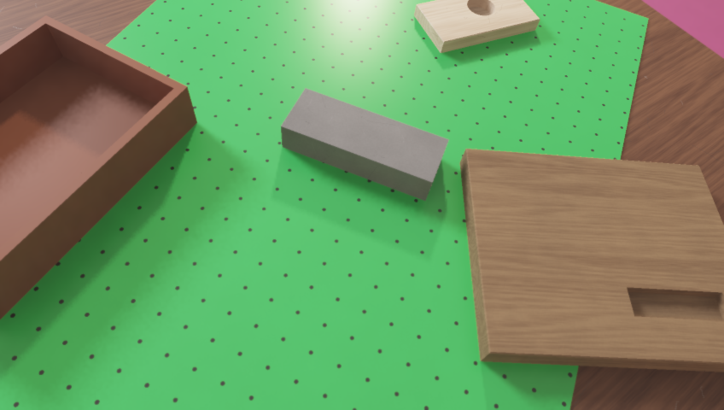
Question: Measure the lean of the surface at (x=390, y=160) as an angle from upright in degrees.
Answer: 90 degrees

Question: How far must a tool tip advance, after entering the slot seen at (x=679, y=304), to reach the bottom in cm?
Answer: 0.5 centimetres

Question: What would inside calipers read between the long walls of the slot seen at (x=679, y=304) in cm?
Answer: 1.4 centimetres

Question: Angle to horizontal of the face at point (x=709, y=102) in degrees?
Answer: 0 degrees

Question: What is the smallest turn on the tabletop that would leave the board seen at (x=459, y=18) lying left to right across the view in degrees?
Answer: 24 degrees

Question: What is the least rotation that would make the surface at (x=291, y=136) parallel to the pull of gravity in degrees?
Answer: 0 degrees

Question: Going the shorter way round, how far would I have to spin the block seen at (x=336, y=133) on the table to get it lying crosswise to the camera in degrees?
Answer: 21 degrees

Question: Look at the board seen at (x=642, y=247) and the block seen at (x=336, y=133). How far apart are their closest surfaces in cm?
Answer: 1.0 centimetres

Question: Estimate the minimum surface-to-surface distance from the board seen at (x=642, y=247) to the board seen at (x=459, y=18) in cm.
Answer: 8.6 centimetres

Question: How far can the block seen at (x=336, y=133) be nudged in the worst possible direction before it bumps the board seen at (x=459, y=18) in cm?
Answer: 8.1 centimetres

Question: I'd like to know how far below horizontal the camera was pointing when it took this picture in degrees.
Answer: 58 degrees

